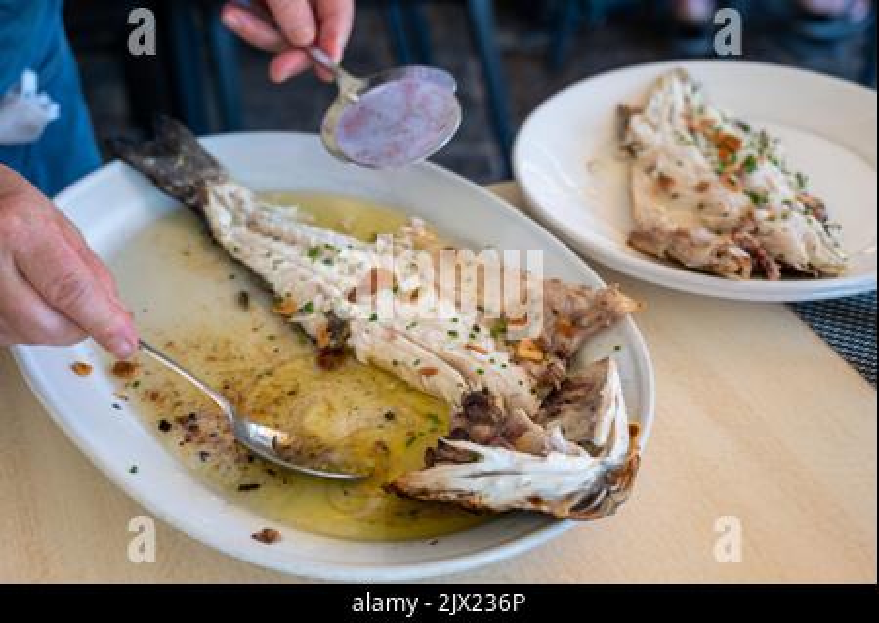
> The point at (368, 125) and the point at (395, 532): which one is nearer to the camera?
point at (395, 532)
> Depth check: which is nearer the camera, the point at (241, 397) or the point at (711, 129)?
point at (241, 397)
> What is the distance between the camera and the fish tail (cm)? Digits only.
98.2
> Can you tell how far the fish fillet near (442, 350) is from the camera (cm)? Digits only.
86.2
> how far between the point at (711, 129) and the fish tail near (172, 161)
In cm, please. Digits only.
38.4
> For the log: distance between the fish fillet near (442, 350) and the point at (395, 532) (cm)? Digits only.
13.9
